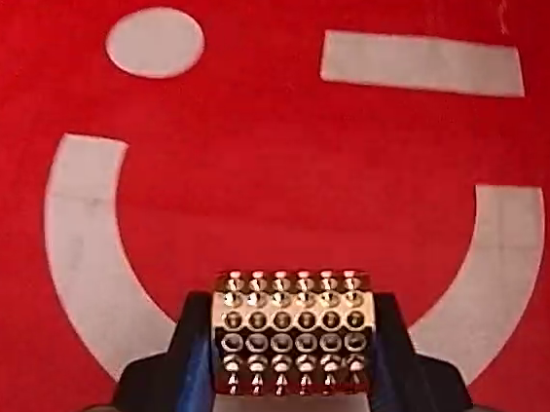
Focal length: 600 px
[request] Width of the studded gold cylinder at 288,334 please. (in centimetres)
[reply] Around 2.9 cm
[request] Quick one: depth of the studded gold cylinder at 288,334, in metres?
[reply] Around 0.105 m
